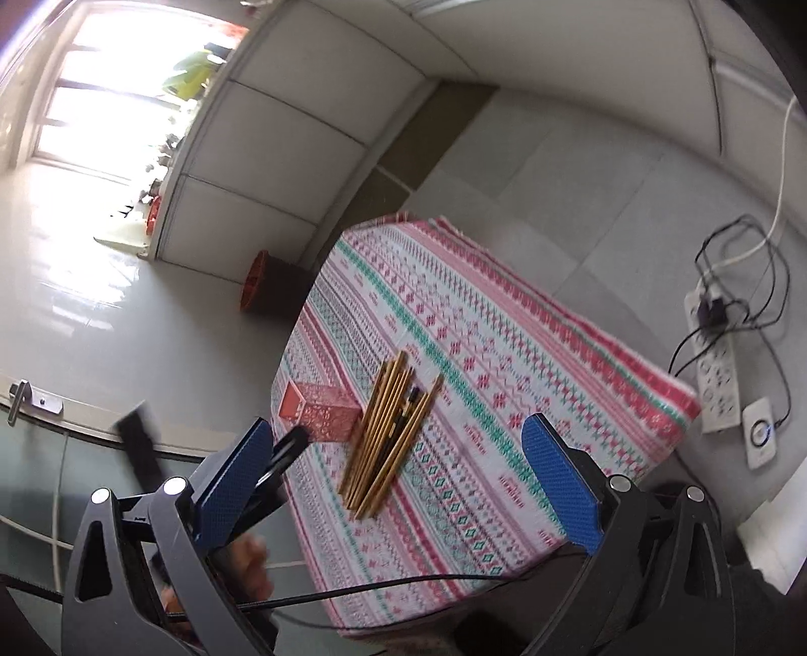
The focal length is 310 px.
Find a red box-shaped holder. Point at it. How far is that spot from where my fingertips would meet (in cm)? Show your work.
Where the fingertips would meet: at (401, 420), depth ≈ 12.9 cm
Red box-shaped holder: at (323, 409), depth ≈ 43.2 cm
Forward = object depth - fingertip depth = 43.2 - 12.9 = 30.3 cm
Right of the fingertips ≈ -10.9 cm
Down from the fingertips ≈ 7.1 cm
Distance = √(forward² + right² + down²) = √(30.3² + (-10.9)² + 7.1²) = 33.0 cm
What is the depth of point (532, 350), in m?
0.288
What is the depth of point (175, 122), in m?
1.010
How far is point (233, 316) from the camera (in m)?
1.101
